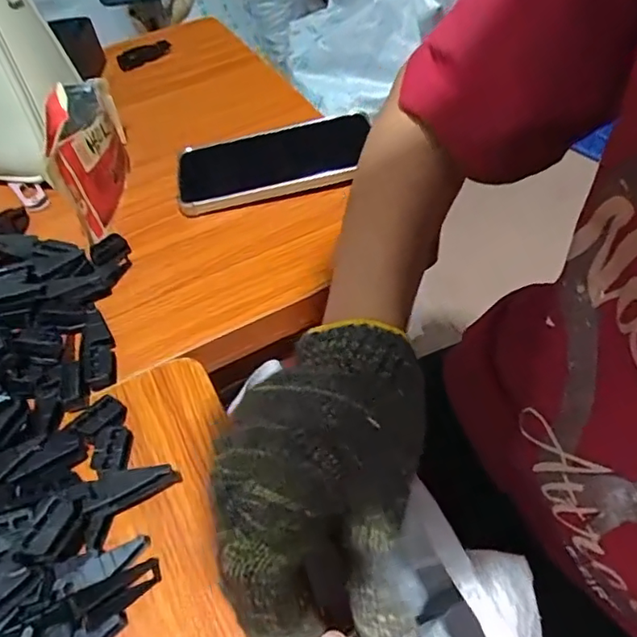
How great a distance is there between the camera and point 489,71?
0.25 metres

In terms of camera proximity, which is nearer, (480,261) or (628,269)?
(628,269)

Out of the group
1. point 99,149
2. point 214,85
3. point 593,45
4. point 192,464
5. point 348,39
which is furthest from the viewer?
point 348,39

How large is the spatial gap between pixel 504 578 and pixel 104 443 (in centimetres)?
21.7

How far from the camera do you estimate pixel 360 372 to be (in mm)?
228

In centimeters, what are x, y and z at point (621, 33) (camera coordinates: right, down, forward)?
(11.6, -10.9, 20.6)

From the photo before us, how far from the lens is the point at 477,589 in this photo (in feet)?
0.77

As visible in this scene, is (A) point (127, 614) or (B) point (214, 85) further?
(B) point (214, 85)

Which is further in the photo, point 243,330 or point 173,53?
point 173,53

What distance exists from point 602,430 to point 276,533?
0.17 metres

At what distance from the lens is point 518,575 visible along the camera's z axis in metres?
0.27

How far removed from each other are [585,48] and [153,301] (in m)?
0.29

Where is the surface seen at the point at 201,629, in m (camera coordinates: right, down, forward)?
(-0.053, 0.143, 0.248)

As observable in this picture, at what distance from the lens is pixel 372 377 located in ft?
0.74

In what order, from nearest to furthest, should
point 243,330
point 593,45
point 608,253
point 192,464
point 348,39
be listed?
point 593,45 → point 608,253 → point 192,464 → point 243,330 → point 348,39

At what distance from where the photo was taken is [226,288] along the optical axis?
383 millimetres

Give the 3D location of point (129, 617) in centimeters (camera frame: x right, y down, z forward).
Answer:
(-8.8, 13.9, 25.1)

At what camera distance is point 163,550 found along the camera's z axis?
270 mm

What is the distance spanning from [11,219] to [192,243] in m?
0.15

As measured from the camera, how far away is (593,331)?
262 mm

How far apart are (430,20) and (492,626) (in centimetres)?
105.7

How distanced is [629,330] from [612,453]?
61mm

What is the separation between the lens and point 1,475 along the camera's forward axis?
27.6cm
